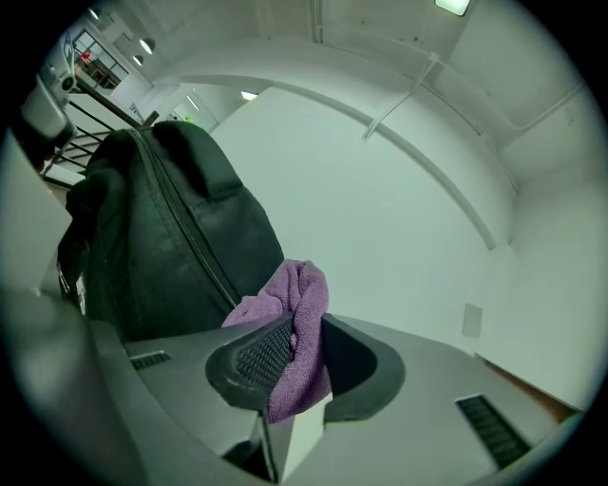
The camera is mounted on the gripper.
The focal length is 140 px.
Question: What's the depth of point <422, 316> in this frame? A rough figure will do.
Answer: 616 mm

Question: What's the depth of the cloth seen at <310, 327> in this frame? A rough figure will do.
Answer: 92 mm

Question: What's the depth of point <314, 291> in this frame? A rough figure will do.
Answer: 103 mm

